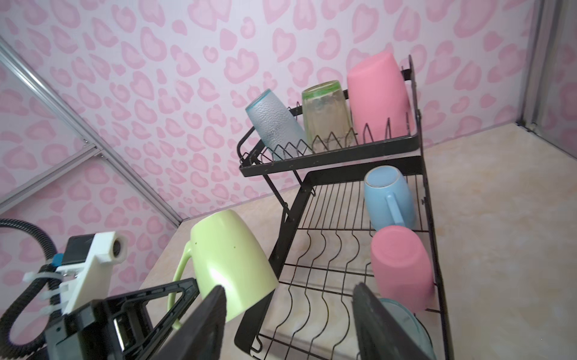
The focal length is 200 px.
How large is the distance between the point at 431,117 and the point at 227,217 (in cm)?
56.7

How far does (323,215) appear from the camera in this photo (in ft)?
1.655

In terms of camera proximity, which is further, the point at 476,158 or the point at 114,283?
the point at 114,283

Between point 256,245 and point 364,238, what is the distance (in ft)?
0.853

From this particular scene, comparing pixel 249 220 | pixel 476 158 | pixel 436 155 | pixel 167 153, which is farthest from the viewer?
pixel 167 153

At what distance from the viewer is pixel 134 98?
0.616 meters

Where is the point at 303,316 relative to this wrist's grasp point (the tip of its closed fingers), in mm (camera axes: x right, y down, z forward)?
(29, 173, 260)

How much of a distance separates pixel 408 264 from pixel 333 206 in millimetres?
275

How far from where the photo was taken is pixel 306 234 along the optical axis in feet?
1.591

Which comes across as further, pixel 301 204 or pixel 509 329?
pixel 301 204

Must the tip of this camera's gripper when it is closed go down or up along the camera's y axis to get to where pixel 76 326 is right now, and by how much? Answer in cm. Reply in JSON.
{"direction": "down", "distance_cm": 6.6}

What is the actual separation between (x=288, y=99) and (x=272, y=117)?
9.26 inches

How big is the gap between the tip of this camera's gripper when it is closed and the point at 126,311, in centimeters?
20.1

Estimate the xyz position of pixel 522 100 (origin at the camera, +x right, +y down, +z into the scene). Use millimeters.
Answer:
(550, -176, 468)

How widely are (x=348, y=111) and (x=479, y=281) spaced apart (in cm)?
30.7

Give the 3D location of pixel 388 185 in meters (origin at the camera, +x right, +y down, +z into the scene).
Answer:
(0.168, 0.008, 0.330)

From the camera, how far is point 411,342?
6.2cm

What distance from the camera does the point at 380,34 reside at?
44.5cm

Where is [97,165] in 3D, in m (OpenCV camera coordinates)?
(-0.670, -0.052, 0.713)

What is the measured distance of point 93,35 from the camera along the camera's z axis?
53.2 cm

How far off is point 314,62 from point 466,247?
1.543 ft

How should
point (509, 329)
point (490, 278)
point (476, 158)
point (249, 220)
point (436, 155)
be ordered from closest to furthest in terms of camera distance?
point (509, 329) → point (490, 278) → point (476, 158) → point (436, 155) → point (249, 220)

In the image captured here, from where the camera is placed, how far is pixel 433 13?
0.413 m

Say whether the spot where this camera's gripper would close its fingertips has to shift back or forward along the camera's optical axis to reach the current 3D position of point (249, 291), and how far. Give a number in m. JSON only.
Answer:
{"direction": "forward", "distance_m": 0.108}

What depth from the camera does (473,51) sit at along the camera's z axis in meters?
0.437

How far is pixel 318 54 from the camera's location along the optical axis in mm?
485

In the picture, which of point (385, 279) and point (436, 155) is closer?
point (385, 279)
